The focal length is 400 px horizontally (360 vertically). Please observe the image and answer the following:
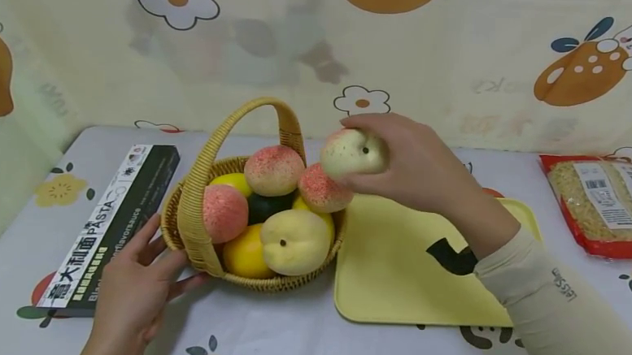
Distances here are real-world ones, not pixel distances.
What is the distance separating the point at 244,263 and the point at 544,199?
49.7 centimetres

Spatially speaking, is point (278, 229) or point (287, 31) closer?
point (278, 229)

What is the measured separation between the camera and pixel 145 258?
1.650 feet

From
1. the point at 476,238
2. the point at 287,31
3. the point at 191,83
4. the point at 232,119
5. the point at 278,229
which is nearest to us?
the point at 476,238

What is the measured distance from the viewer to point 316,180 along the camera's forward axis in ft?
1.627

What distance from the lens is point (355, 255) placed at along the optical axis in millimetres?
574

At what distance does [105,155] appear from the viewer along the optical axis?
705 millimetres

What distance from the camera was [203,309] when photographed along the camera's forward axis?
1.757 feet

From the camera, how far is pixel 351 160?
403 millimetres

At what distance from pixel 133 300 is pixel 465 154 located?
1.815ft

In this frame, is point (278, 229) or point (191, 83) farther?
point (191, 83)

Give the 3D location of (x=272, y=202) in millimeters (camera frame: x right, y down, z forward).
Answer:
(-58, 38, 569)

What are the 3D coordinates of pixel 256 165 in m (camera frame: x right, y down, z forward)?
(-0.074, -0.018, 0.525)

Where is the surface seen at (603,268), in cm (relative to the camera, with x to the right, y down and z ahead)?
(42.5, 15.3, 55.0)

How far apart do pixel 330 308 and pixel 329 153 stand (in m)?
0.237

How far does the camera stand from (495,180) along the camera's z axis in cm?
66.7

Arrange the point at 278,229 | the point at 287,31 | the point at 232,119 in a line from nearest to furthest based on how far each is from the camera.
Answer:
the point at 232,119, the point at 278,229, the point at 287,31

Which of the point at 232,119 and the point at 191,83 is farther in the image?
the point at 191,83

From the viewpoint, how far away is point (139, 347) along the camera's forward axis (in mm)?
437

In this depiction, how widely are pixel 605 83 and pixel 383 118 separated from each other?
410 millimetres

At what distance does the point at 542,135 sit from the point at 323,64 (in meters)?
0.417

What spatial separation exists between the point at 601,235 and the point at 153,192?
26.51 inches

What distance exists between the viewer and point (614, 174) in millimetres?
616
